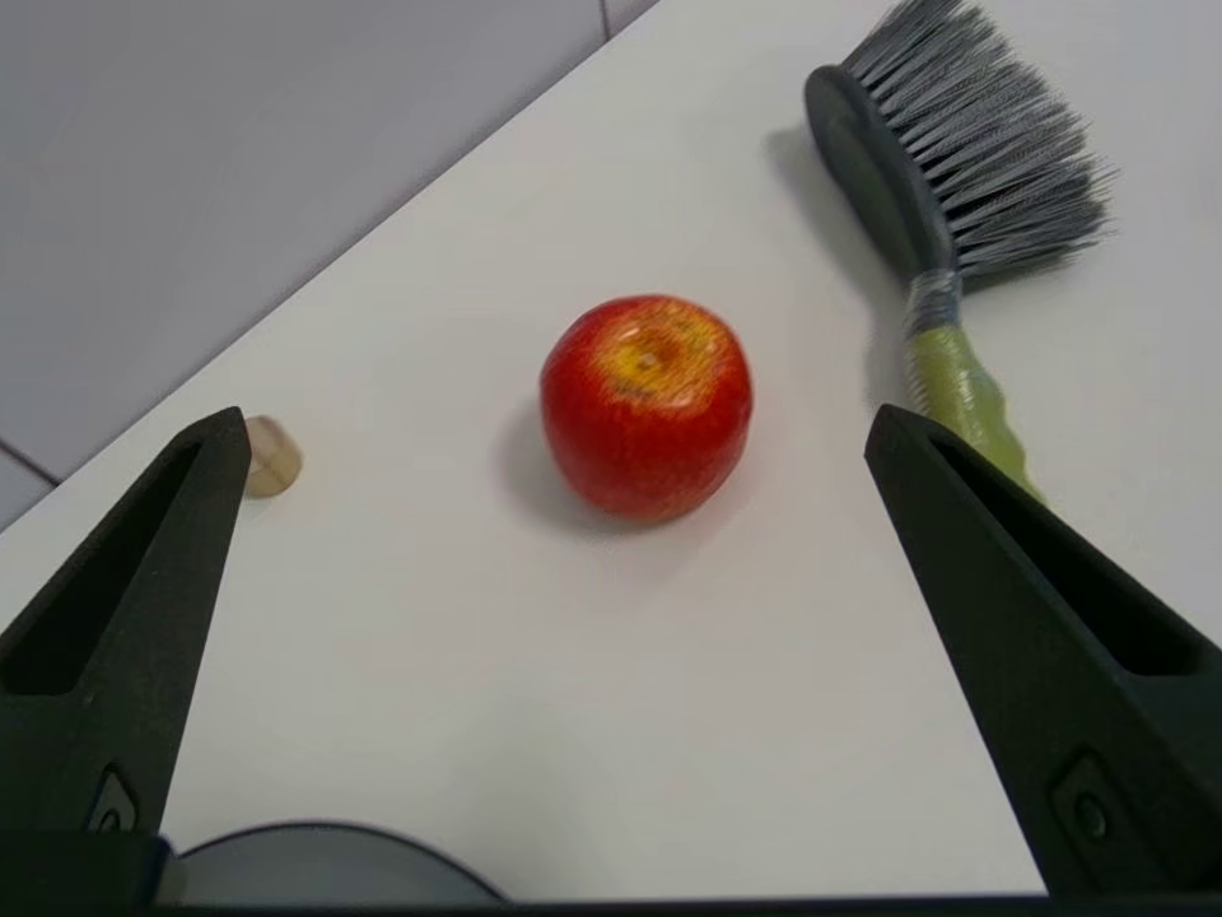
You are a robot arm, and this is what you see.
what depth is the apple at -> 278 millimetres
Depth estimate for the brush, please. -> 318 millimetres
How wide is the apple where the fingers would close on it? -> 74 millimetres
